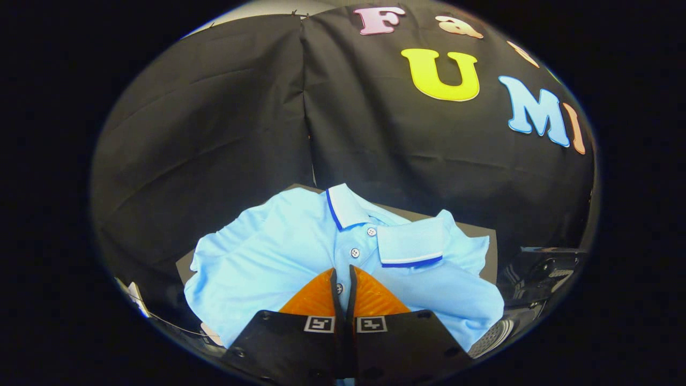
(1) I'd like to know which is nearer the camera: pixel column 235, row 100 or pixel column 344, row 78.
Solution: pixel column 235, row 100
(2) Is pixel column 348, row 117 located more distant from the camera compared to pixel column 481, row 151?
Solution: yes
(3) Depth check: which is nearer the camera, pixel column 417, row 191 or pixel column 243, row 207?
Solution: pixel column 243, row 207
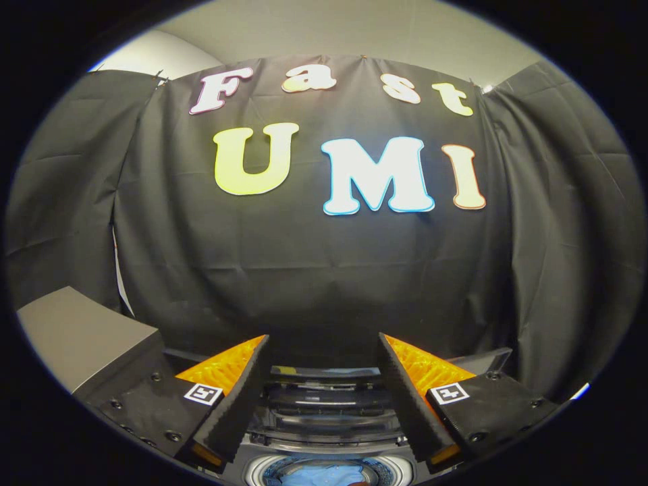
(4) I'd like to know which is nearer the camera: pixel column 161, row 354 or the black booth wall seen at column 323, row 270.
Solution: pixel column 161, row 354
